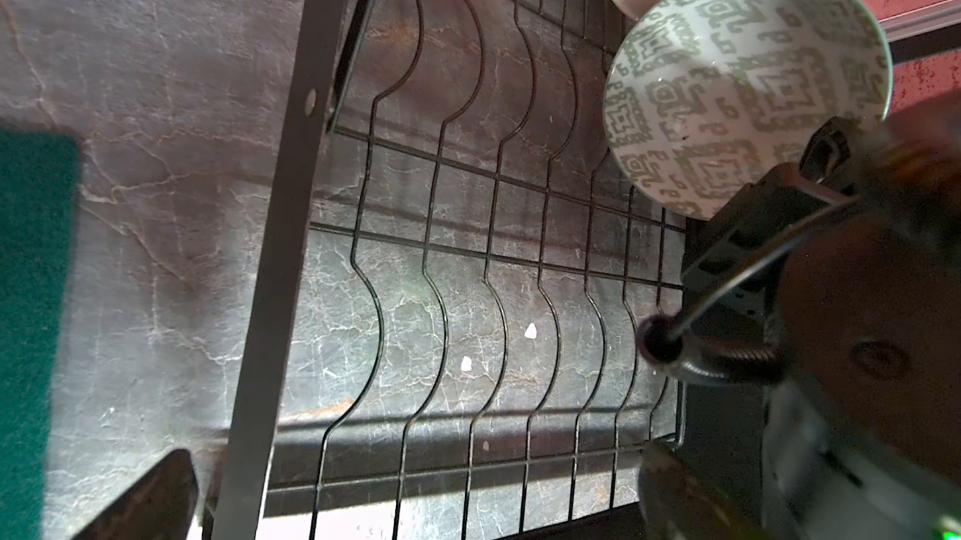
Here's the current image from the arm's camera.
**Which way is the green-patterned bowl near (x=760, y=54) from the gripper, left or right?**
right

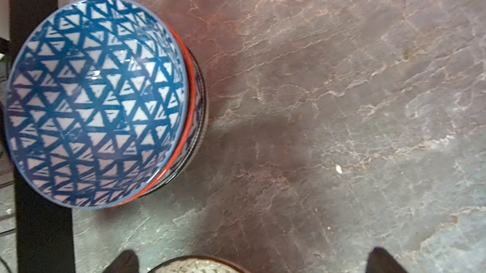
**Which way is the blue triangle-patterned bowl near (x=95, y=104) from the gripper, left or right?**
left

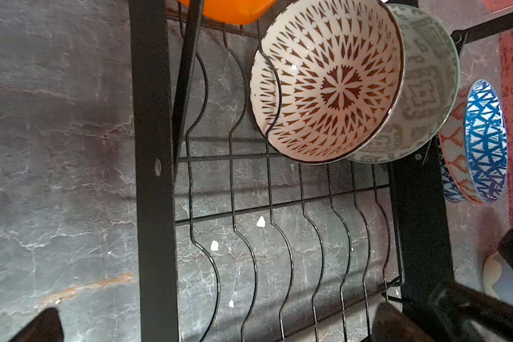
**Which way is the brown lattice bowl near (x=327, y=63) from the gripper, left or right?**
right

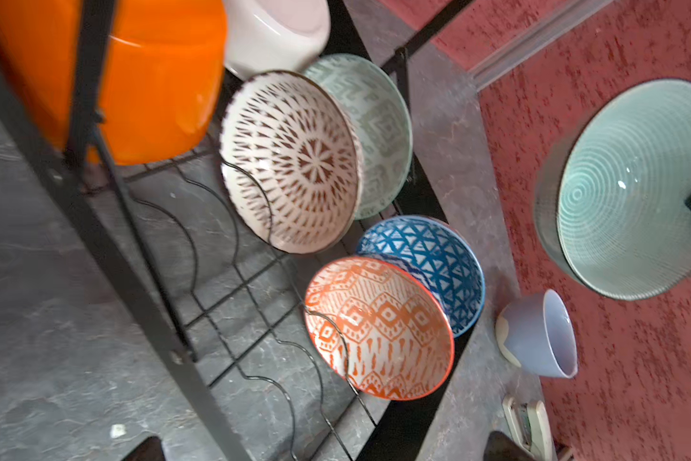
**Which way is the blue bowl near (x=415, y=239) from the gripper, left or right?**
right

